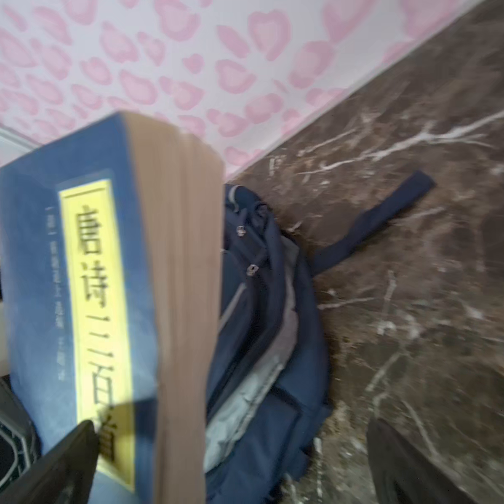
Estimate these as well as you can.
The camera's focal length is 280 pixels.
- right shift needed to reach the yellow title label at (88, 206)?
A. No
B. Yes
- A
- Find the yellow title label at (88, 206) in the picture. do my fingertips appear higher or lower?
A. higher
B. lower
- B
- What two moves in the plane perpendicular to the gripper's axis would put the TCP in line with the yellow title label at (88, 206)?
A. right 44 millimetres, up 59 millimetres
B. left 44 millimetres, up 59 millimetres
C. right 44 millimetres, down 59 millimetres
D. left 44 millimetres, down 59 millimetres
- B
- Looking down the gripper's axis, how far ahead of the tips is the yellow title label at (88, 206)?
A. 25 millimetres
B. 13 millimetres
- A
